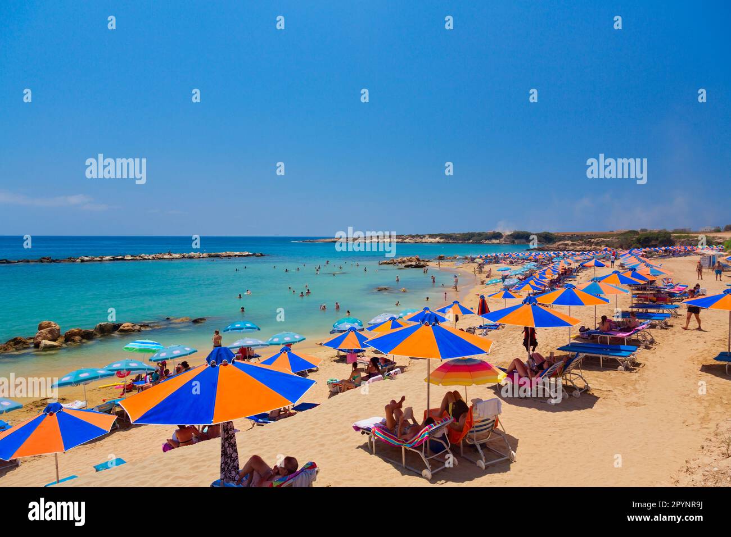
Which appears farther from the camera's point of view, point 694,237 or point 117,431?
point 694,237

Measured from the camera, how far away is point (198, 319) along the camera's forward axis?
78.2 ft

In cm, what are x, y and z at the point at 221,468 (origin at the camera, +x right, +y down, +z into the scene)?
(-161, 223, 429)

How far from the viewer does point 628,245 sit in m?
75.2

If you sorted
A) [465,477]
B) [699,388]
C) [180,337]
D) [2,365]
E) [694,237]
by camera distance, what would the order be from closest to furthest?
[465,477], [699,388], [2,365], [180,337], [694,237]

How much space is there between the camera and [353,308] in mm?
28031

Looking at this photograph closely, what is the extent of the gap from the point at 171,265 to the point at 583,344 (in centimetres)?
7157

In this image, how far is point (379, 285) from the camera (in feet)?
138

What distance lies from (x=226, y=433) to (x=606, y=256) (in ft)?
196

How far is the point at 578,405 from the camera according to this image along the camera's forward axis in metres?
7.61

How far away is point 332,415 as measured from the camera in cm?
772

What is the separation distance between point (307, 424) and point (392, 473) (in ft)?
7.99

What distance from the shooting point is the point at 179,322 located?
23.5 m

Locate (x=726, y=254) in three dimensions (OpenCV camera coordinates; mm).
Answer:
(33694, -1339, 35969)

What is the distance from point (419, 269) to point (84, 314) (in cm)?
4375

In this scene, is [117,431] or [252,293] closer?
[117,431]

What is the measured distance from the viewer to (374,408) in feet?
26.0

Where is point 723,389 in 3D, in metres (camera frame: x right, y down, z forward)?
(7.39, 2.50, 7.95)

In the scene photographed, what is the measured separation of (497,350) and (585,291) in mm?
3467

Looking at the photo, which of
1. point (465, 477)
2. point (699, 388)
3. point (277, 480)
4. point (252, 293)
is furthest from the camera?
point (252, 293)

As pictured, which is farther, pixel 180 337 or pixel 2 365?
pixel 180 337

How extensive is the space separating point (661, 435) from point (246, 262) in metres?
79.3

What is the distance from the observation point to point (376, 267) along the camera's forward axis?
66.9 metres
